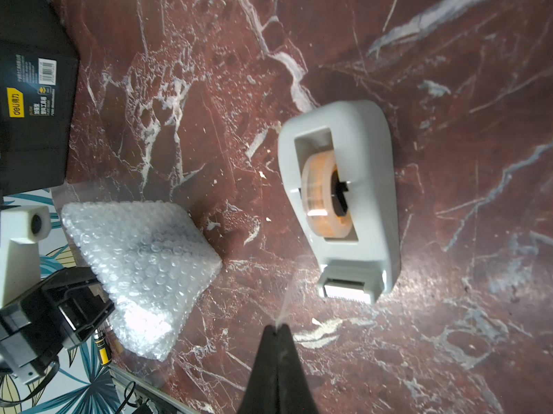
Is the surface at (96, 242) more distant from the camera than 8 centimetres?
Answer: yes
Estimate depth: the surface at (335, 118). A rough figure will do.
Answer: 13 centimetres
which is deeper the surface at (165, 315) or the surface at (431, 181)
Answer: the surface at (165, 315)
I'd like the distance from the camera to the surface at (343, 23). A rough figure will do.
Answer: 15 centimetres
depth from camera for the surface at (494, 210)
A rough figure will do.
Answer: 13 centimetres
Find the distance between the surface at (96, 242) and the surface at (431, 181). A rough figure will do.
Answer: 26 centimetres
